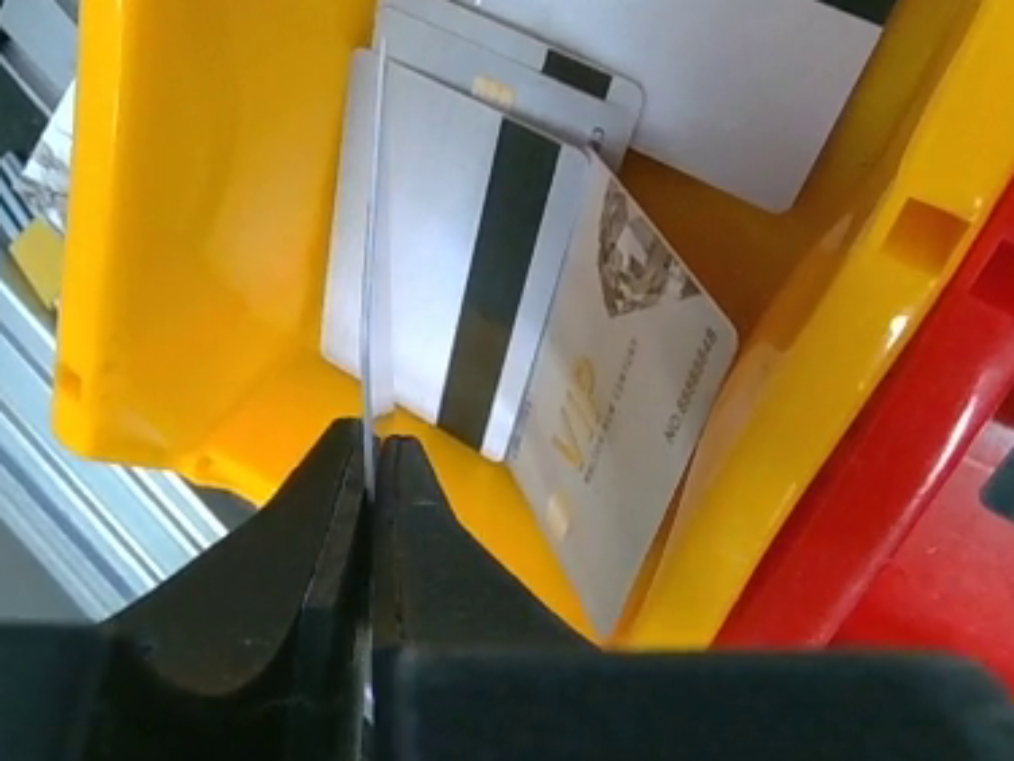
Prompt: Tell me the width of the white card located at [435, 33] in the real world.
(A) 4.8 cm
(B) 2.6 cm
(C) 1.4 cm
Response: (C) 1.4 cm

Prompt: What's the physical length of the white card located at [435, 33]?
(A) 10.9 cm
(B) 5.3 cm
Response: (B) 5.3 cm

